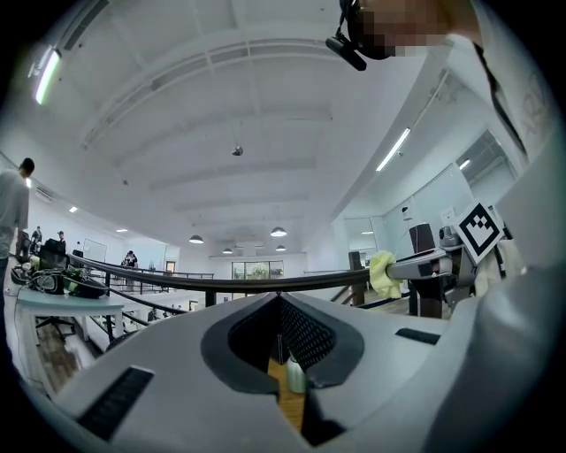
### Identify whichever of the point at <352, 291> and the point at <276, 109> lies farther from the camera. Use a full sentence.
Between the point at <352, 291> and the point at <276, 109>, the greater distance from the camera belongs to the point at <352, 291>.

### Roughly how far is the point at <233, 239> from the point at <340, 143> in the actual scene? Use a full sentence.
Measured point to point, the point at <233, 239> and the point at <340, 143> are 611 cm apart.

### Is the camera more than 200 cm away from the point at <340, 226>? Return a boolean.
true

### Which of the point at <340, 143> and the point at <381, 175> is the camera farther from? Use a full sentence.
Checking the point at <340, 143> against the point at <381, 175>, the farther from the camera turns out to be the point at <381, 175>.

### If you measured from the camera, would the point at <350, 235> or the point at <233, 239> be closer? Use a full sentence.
Of the point at <350, 235> and the point at <233, 239>, the shallower in depth is the point at <350, 235>.

